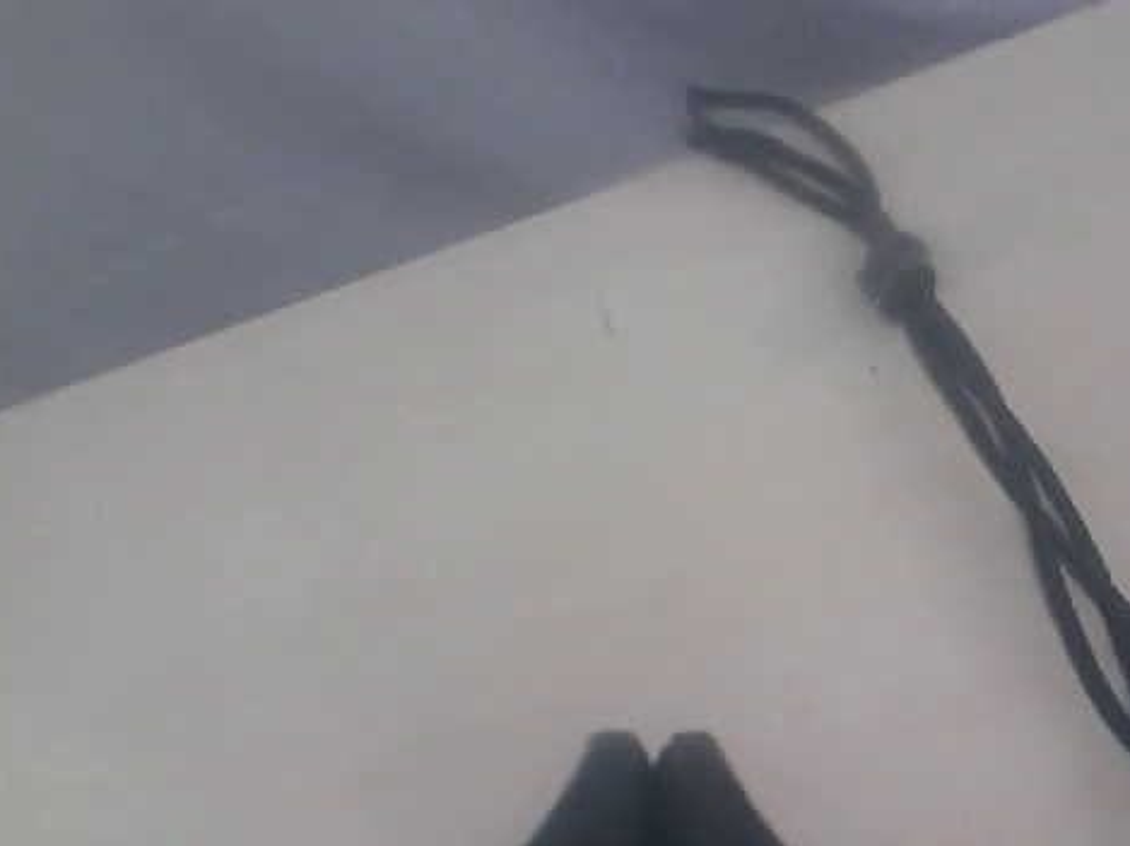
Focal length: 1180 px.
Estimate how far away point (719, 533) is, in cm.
45.4
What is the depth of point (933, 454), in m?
0.462
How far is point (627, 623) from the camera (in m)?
0.436
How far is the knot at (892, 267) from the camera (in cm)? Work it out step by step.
Physical size ≈ 3.4 cm
Opposite edges: (866, 294), (921, 240)
Size in the image = sqrt((921 - 866)^2 + (294 - 240)^2) = 77 px
Depth = focal length * physical size / size in the image = 1180 * 3.4 / 77 = 52.1 cm
